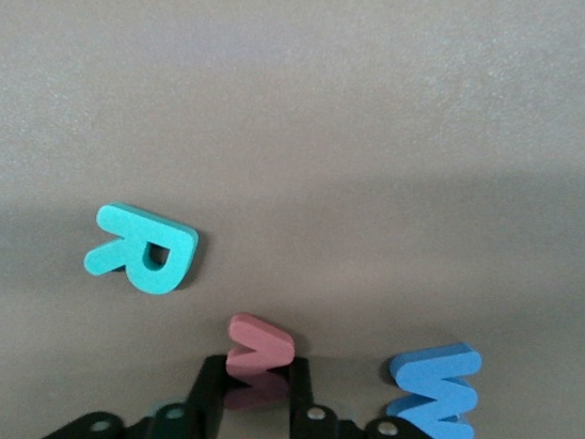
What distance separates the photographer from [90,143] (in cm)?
14.0

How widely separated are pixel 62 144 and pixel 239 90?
0.207 ft

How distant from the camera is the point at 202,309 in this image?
150mm

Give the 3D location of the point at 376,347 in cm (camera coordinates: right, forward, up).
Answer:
(3.2, 15.4, -4.8)

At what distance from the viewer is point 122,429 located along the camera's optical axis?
4.24 inches

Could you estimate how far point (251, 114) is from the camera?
5.53 inches

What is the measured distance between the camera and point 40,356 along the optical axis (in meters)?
0.150

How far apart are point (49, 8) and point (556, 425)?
23.8cm

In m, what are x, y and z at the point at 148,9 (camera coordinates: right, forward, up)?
(-0.046, 0.134, 0.068)

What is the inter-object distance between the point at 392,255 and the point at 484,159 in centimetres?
4.6

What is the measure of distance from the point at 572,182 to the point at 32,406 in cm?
21.7

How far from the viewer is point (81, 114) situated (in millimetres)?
138

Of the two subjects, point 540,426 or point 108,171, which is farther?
point 540,426

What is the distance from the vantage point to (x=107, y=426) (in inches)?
4.15

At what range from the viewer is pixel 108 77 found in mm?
137

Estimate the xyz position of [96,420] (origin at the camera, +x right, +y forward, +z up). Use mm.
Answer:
(-52, 106, -54)

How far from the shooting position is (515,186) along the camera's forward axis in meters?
0.147

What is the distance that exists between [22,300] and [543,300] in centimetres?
19.3

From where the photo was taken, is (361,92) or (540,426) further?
(540,426)

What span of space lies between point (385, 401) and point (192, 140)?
12.1 cm
